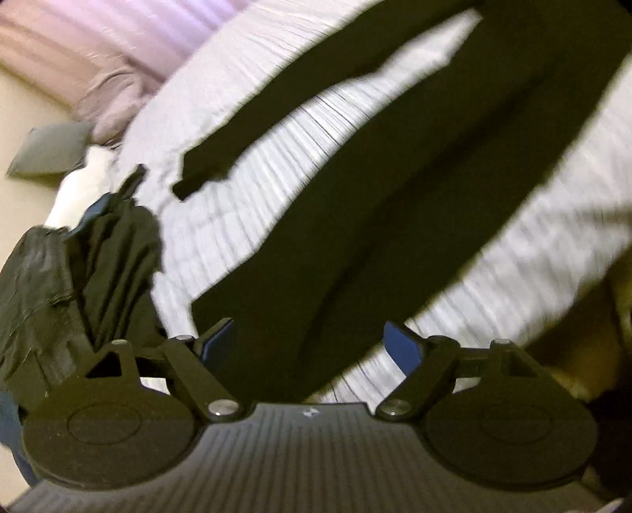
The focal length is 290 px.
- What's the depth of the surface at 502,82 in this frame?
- Roughly 22 cm
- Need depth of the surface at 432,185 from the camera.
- Roughly 26 cm
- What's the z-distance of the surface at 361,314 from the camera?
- Roughly 27 cm
